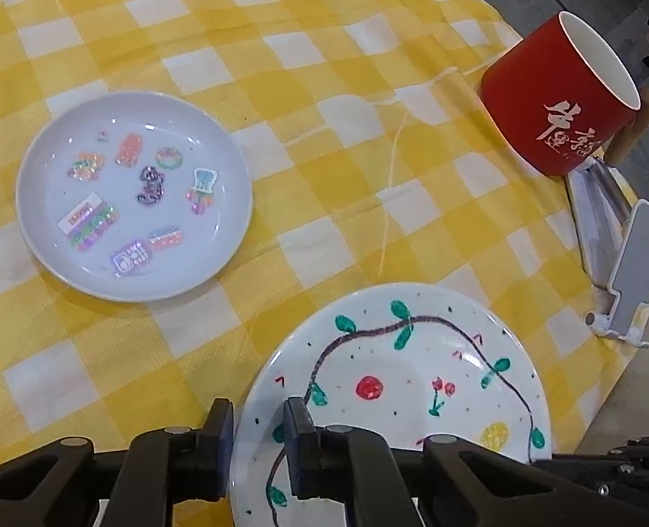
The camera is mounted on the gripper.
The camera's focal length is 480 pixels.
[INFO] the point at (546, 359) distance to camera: 255 millimetres
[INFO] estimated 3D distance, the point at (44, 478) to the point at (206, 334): 112 millimetres
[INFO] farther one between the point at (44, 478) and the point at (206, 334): the point at (206, 334)
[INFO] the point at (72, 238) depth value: 168 millimetres
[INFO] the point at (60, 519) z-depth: 62 millimetres
